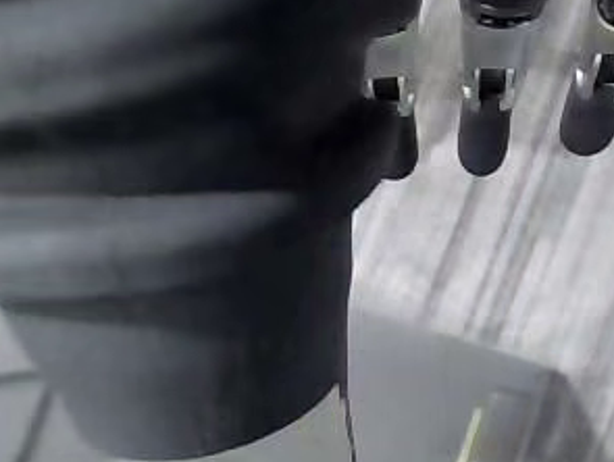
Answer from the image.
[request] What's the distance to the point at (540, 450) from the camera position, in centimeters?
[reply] 55.6 cm.
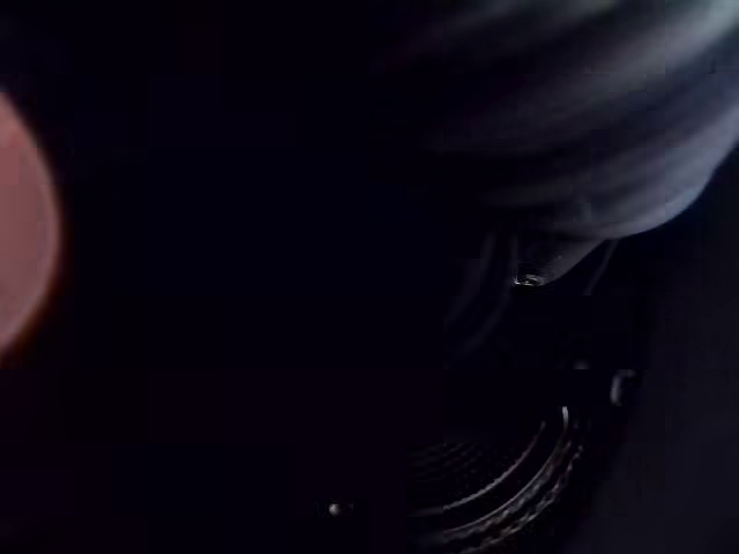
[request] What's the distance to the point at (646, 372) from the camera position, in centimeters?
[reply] 11.0 cm.
